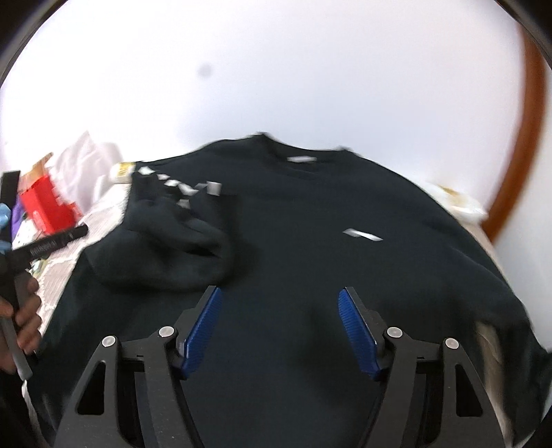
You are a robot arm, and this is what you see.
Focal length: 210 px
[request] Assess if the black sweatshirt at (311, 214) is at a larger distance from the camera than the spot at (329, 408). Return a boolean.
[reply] True
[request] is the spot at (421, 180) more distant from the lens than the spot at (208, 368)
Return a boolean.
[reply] True
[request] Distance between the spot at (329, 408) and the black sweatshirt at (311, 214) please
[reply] 0.256 m
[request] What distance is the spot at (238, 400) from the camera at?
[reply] 0.143 m
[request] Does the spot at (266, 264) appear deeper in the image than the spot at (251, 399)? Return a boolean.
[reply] True
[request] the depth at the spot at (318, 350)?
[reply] 0.179 m
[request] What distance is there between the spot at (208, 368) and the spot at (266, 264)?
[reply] 0.137 m
